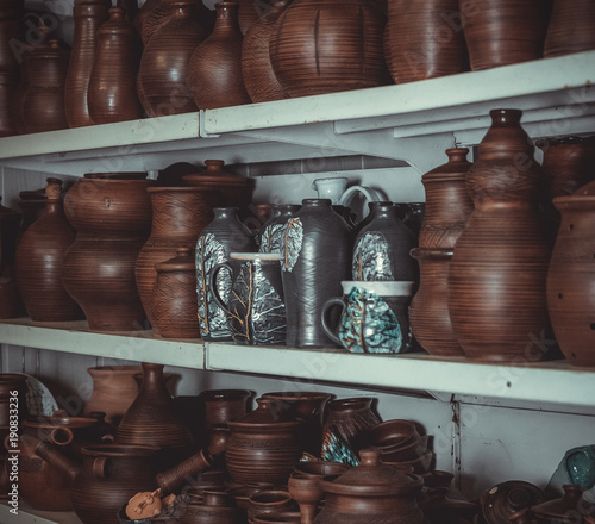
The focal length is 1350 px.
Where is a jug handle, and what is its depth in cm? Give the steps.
Location: (325, 318)
Opposite edges: (331, 340), (333, 298)
Size in pixels = √((333 - 331)² + (340 - 298)²) = 42 px
True size ≈ 5.8 cm
Distance from the camera = focal length · true size / size in pixels = 1350 · 5.8 / 42 = 186.4 cm
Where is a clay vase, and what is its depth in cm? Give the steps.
Location: (501, 253)
Opposite edges: (499, 360), (506, 110)
Size in pixels = √((506 - 499)² + (360 - 110)²) = 250 px
True size ≈ 30.8 cm
Distance from the camera = focal length · true size / size in pixels = 1350 · 30.8 / 250 = 166.3 cm
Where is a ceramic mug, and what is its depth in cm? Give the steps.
Location: (370, 317)
Opposite edges: (323, 323), (407, 311)
Size in pixels = √((407 - 323)² + (323 - 311)²) = 85 px
True size ≈ 11.5 cm
Distance from the camera = focal length · true size / size in pixels = 1350 · 11.5 / 85 = 182.6 cm
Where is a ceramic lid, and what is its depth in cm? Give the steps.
Location: (373, 479)
Opposite edges: (319, 481), (421, 479)
Size in pixels = √((421 - 319)² + (481 - 479)²) = 102 px
True size ≈ 13.4 cm
Distance from the camera = focal length · true size / size in pixels = 1350 · 13.4 / 102 = 177.4 cm
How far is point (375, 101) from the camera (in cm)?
177.5
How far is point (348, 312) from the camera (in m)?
1.840
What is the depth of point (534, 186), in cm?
167.3
